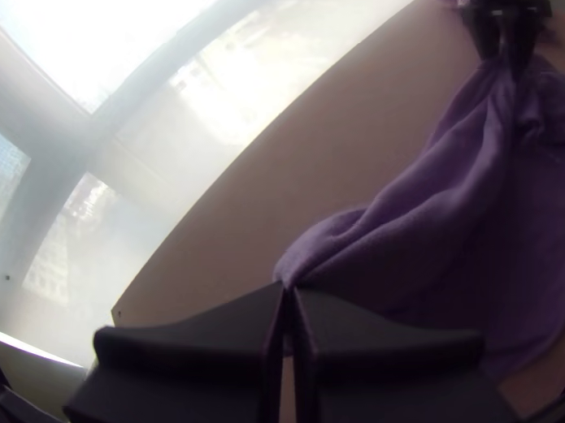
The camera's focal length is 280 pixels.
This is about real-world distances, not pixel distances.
How far are the spot at (174, 296) and the spot at (151, 215) from each other?
Approximately 10.2 in

What's the distance to the spot at (315, 218) from the camera position?
Approximately 12.8 in

Of the spot at (358, 69) and the spot at (151, 215), which lies nearer to the camera?
The spot at (358, 69)

